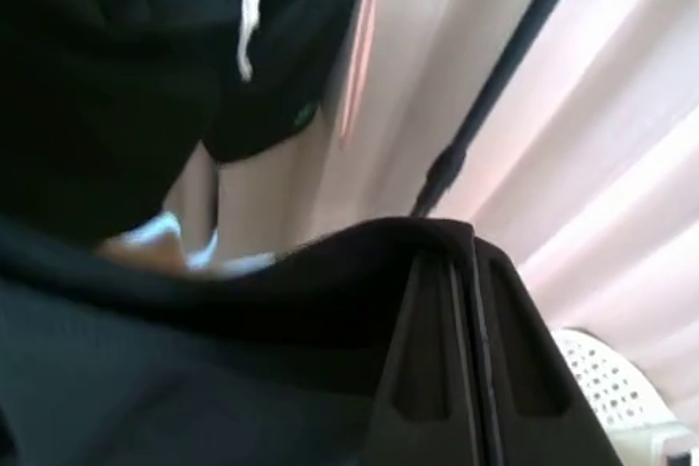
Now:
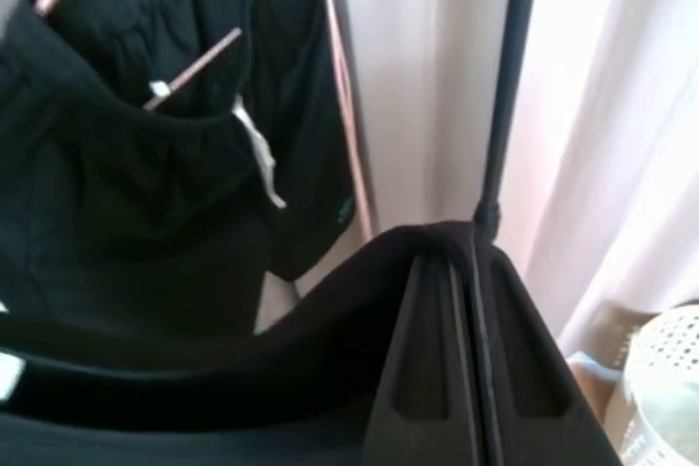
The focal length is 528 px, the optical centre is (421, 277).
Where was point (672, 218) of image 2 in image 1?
[598, 245]
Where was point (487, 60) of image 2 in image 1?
[501, 19]
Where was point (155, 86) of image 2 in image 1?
out of view
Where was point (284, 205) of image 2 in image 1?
[249, 74]
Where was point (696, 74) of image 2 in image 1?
[676, 114]
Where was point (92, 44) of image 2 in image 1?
out of view
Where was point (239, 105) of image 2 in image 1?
out of view
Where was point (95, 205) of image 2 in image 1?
out of view
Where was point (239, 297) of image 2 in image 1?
[164, 148]
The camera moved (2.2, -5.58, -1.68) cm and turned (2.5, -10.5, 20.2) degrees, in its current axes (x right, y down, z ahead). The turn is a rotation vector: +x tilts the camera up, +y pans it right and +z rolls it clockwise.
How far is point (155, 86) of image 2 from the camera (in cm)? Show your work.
Match in image 1: out of view, so can't triangulate
Estimated depth ≈ 48.1 cm
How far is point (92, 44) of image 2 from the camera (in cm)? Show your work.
Match in image 1: out of view, so can't triangulate
Estimated depth ≈ 42.3 cm
